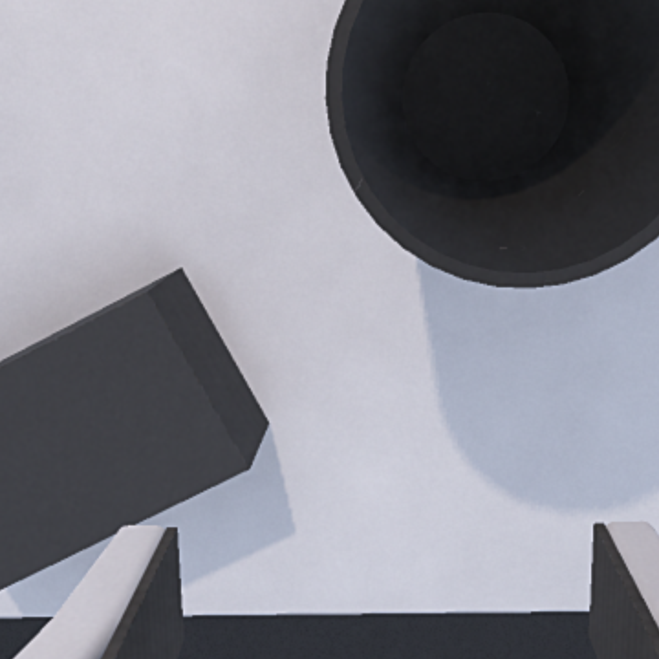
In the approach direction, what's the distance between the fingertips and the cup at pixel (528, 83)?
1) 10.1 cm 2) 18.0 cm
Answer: 1
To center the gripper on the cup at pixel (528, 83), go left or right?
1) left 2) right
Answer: 2
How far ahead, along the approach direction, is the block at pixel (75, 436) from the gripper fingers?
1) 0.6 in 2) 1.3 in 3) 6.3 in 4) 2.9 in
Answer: 4
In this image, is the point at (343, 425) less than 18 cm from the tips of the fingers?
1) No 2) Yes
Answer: 2
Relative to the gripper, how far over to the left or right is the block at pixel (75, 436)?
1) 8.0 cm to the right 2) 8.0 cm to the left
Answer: 2
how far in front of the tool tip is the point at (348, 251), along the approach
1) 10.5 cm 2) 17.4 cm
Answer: 1
